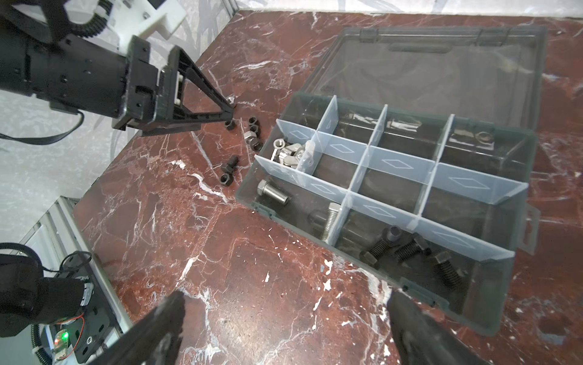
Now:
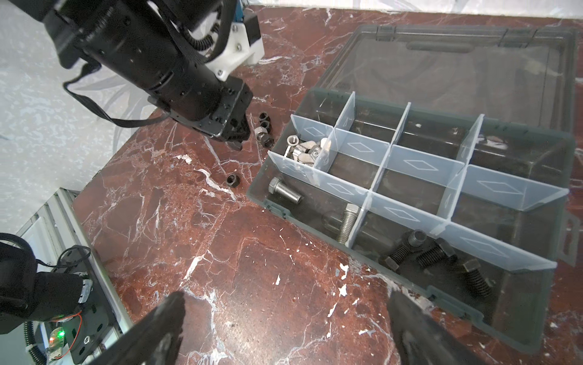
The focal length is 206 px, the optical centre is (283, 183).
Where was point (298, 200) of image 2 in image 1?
[285, 201]
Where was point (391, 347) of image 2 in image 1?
[371, 336]
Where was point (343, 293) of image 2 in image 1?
[328, 287]
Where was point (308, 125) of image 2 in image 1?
[293, 128]
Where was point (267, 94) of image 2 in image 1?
[256, 98]
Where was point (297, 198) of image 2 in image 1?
[284, 199]
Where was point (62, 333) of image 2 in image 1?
[66, 335]
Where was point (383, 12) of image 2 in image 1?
[366, 14]
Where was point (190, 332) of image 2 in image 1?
[186, 330]
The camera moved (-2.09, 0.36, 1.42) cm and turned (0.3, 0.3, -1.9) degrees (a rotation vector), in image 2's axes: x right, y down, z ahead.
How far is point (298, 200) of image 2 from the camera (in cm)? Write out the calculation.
Match in image 1: (285, 201)
Lens distortion: small
Corrected for the turn = (285, 201) rotated by (-0.3, -0.3, 1.9) degrees = (283, 202)
Parallax in x = 283 - 298 = -15 px
Pixels from centre = 283 - 283 = 0 px
Depth = (focal length * move right - pixels from centre * move ahead) / parallax = (206 * (-2.09) - 0 * 1.42) / (-15) = (-430.54 - 0) / (-15) = -430.54 / (-15) = 28.7 cm
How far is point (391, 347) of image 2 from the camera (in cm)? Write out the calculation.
Match in image 1: (371, 336)
Lens distortion: small, but non-square pixels can throw off triangulation
Estimated depth: about 21.1 cm
